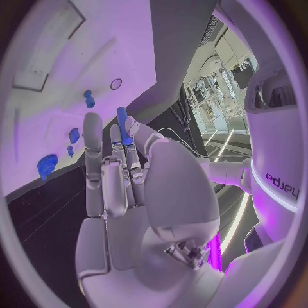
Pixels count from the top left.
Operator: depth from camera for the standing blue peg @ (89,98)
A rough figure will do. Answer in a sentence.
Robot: The camera is separated from the standing blue peg @ (89,98) by 10 cm.
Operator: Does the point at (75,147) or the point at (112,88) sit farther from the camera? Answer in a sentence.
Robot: Between the point at (75,147) and the point at (112,88), the more distant from the lens is the point at (75,147).
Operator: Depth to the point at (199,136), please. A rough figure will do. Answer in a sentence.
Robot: The camera sees the point at (199,136) at a depth of 126 cm.
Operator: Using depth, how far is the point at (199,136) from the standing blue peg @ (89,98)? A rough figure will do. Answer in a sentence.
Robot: The straight-line distance between the point at (199,136) and the standing blue peg @ (89,98) is 146 cm.
